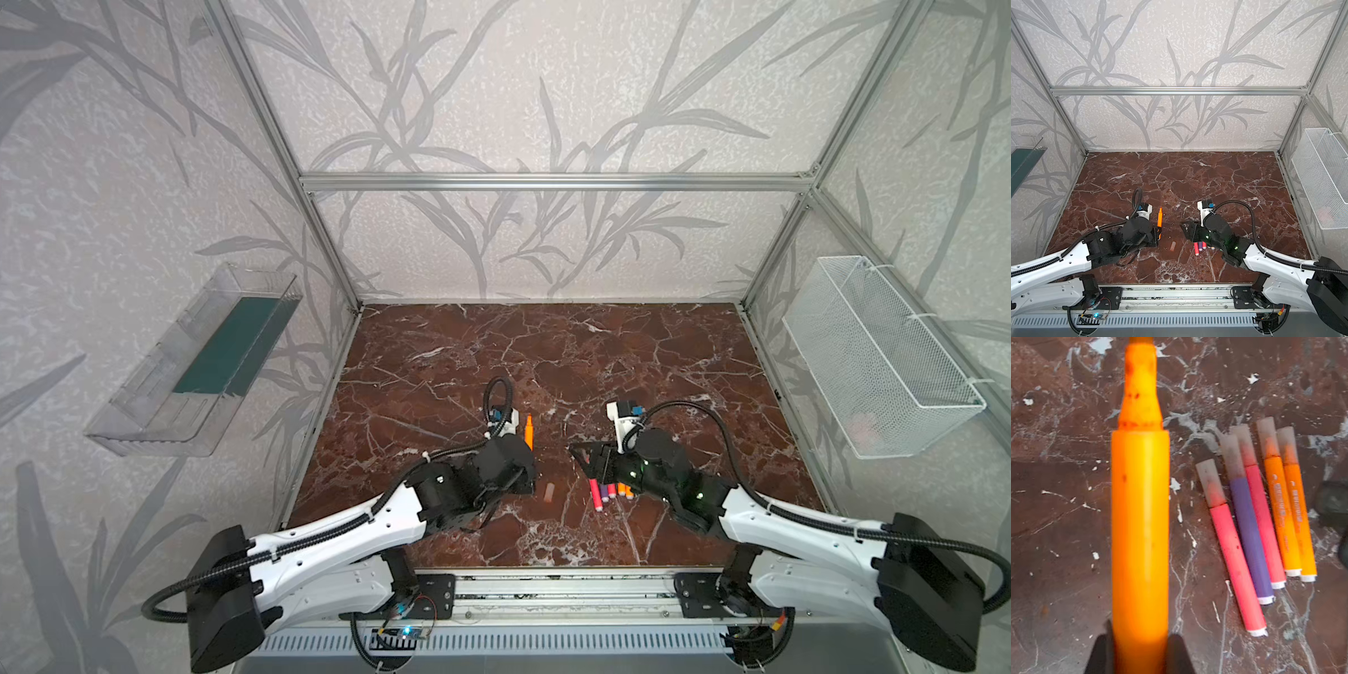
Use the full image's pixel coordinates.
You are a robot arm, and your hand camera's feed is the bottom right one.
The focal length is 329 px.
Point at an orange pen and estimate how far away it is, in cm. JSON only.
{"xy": [1141, 530], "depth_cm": 7.7}
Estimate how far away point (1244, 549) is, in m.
0.275
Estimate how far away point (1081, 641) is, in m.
0.214
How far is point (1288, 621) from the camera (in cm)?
28.3
